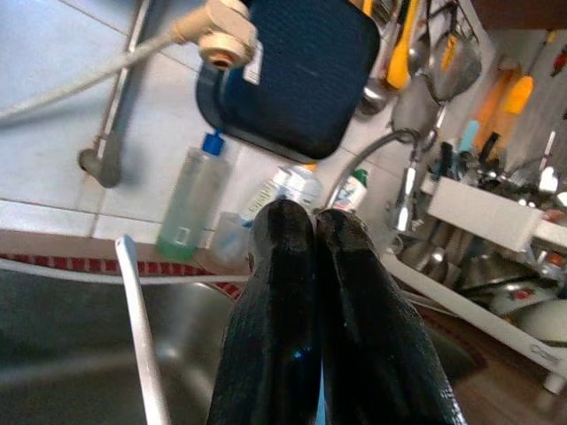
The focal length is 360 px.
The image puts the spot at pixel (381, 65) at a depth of 78.3 cm.
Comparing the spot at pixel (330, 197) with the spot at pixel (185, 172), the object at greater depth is the spot at pixel (330, 197).
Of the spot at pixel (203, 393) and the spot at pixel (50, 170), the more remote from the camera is the spot at pixel (203, 393).
